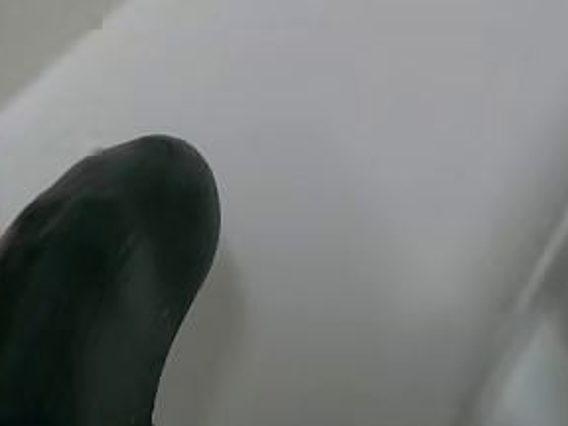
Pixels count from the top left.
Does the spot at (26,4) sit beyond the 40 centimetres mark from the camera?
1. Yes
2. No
2
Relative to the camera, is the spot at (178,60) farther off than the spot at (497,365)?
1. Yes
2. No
1
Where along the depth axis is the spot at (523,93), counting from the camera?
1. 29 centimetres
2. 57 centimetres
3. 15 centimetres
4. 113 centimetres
3
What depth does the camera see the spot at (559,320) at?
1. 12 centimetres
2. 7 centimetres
1
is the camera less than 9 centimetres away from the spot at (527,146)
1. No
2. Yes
1
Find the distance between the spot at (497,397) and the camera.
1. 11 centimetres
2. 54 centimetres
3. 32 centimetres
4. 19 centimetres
1
